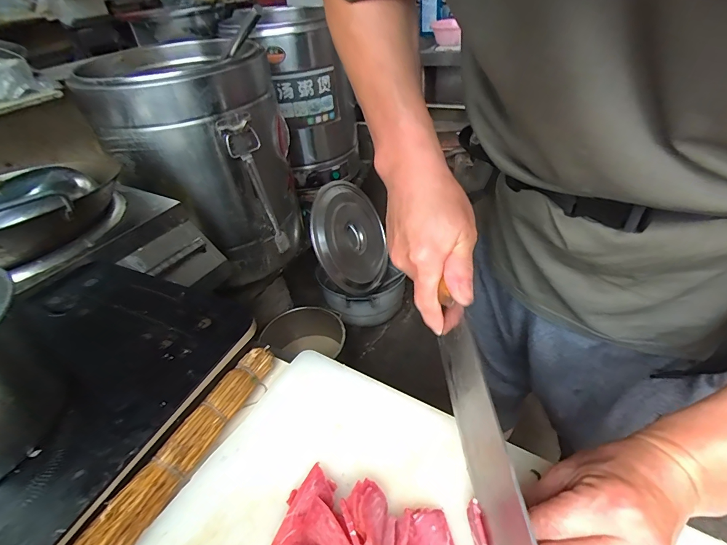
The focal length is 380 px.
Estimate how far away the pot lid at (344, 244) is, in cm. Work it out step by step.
Edges: (327, 183), (368, 292)
Actual span ≈ 42.9 cm
Span in the image = √((368 − 327)² + (292 − 183)²) = 116 px
Depth = focal length × actual span ÷ span in the image = 380 × 42.9 ÷ 116 = 140.5 cm
